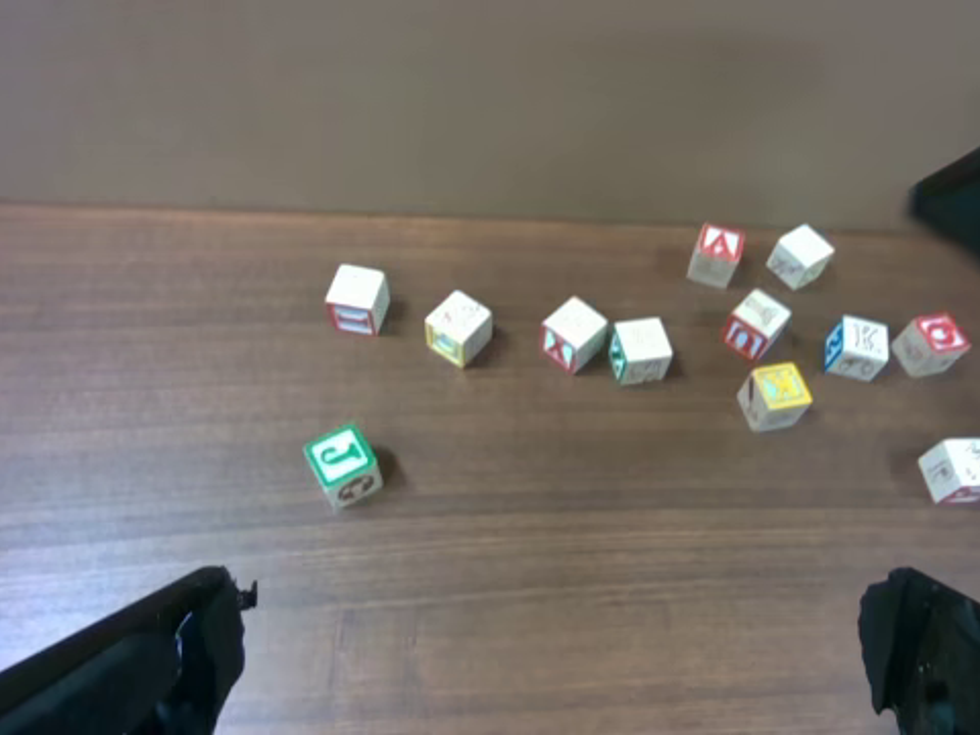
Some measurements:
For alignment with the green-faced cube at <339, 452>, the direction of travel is left.
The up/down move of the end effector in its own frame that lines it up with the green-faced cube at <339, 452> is 12.3 centimetres down.
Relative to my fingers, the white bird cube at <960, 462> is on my right.
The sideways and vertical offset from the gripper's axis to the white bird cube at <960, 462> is 23.4 centimetres right and 14.8 centimetres down.
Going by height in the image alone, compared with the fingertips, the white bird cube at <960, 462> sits higher.
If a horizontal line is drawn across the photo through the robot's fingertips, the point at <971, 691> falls below it.
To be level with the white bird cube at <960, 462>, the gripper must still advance 25.4 centimetres.
